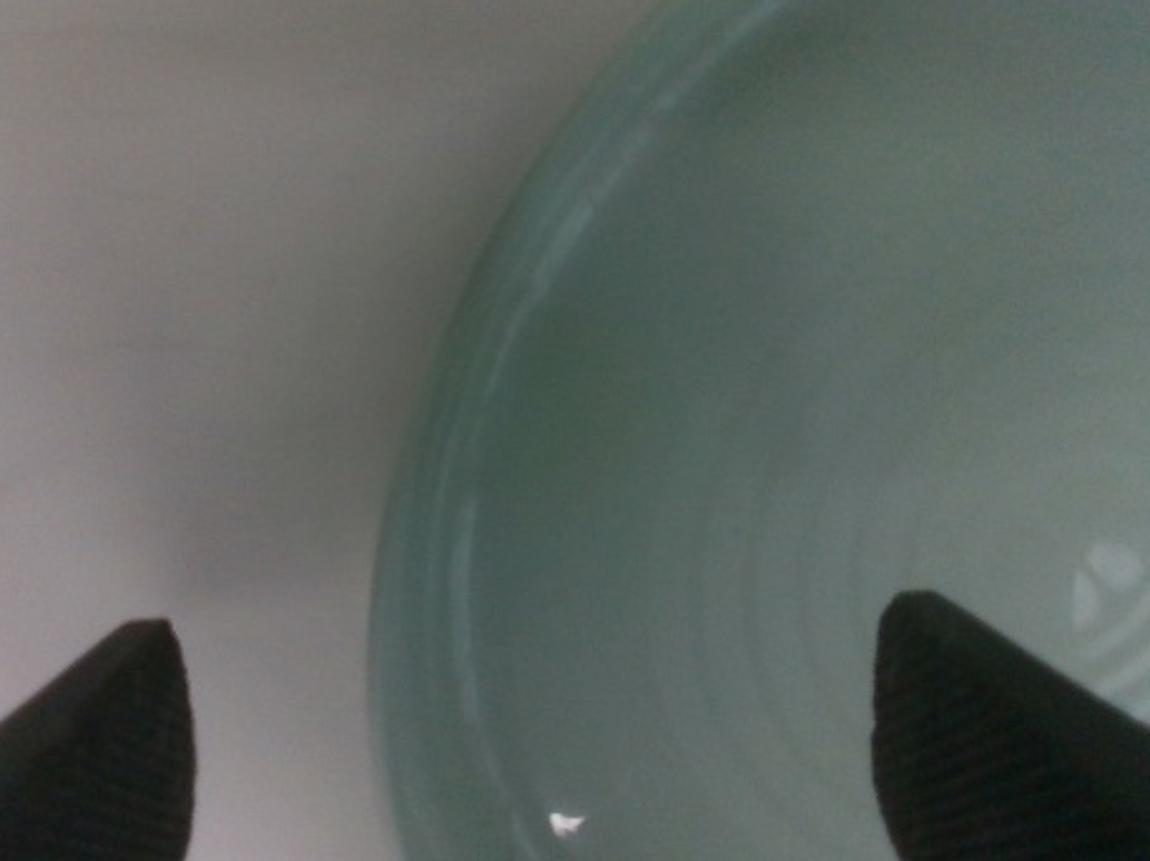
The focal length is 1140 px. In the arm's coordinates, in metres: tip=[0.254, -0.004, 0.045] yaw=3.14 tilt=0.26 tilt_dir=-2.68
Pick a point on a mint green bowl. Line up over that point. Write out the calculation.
Mint green bowl: at (875, 350)
Spot straight below the gripper: (482, 594)
Gap right in the picture ≈ 0.053 m
Gap up in the picture ≈ 0.028 m
Picture right, in the arm's axes = (cos(yaw), sin(yaw)) = (cos(3.14), sin(3.14)) = (-1.000, 0.002)
Picture up, in the arm's axes = (-sin(yaw), cos(yaw)) = (-0.002, -1.000)
Move = gap right · picture right + gap up · picture up = 0.053 · (-1.000, 0.002) + 0.028 · (-0.002, -1.000) = (-0.053, -0.028) m
Target = tip + move = (0.254, -0.004) + (-0.053, -0.028) = (0.201, -0.032) m
Distance to move = √((-0.053)² + (-0.028)²) = 0.060 m
Lined up before moving (within 0.02 m)? 0.060 ≥ 0.02, so no
